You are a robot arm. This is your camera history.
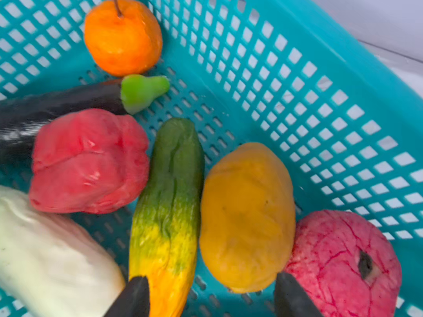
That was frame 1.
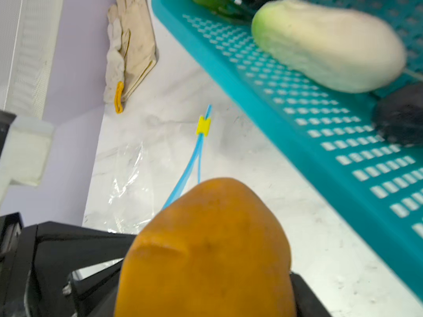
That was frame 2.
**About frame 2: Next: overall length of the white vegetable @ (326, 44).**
12 cm

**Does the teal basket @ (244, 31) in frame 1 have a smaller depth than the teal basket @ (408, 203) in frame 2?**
no

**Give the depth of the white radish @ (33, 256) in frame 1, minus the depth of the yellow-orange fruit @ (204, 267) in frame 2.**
9 cm

